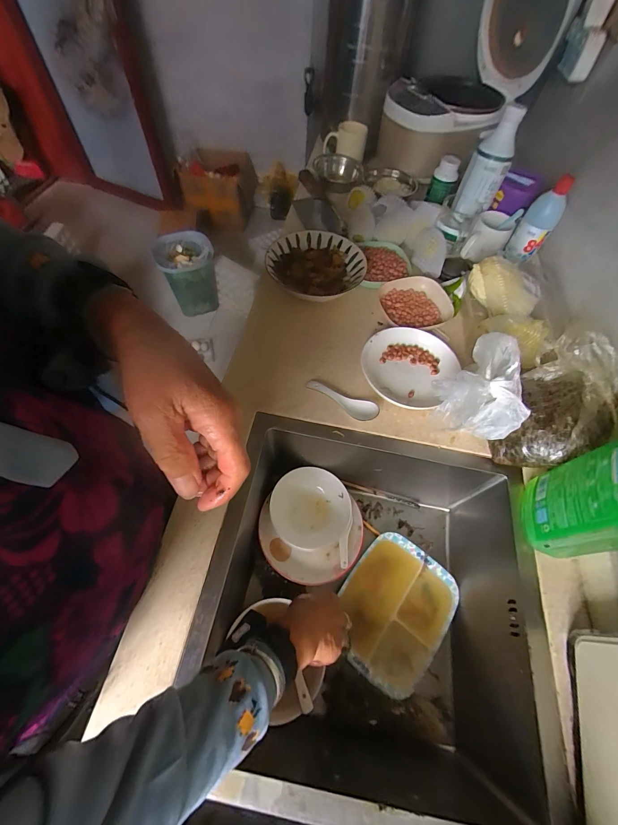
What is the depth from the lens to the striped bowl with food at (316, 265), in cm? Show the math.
Edge pixels: (265, 265), (367, 265)
Real span parallel to the image plane ≈ 21.8 cm
Apparent span = 367 - 265 = 102 px
Focal length ≈ 320 px
Depth = focal length · real span / apparent span = 320 · 21.8 / 102 = 68.4 cm
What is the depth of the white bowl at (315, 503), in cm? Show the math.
Edge pixels: (308, 466), (308, 551)
Real span parallel to the image plane ≈ 16.4 cm
Apparent span = 551 - 466 = 85 px
Depth = focal length · real span / apparent span = 320 · 16.4 / 85 = 61.7 cm
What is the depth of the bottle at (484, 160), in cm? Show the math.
Edge pixels: (519, 104), (464, 215)
Real span parallel to the image plane ≈ 26.8 cm
Apparent span = √((519 - 464)² + (215 - 104)²) = 124 px
Depth = focal length · real span / apparent span = 320 · 26.8 / 124 = 69.2 cm
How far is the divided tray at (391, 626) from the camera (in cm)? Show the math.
Edge pixels: (432, 558), (357, 671)
Real span parallel to the image plane ≈ 24.5 cm
Apparent span = √((432 - 357)² + (671 - 558)²) = 136 px
Depth = focal length · real span / apparent span = 320 · 24.5 / 136 = 57.6 cm
